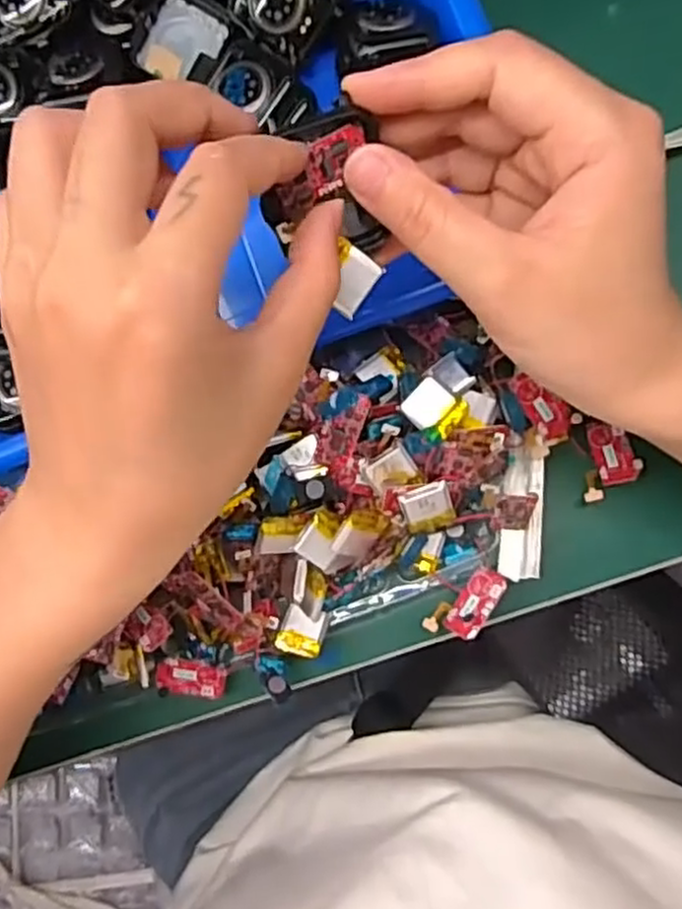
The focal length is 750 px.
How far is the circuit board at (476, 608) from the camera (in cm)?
30.2
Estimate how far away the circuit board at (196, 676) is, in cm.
32.3
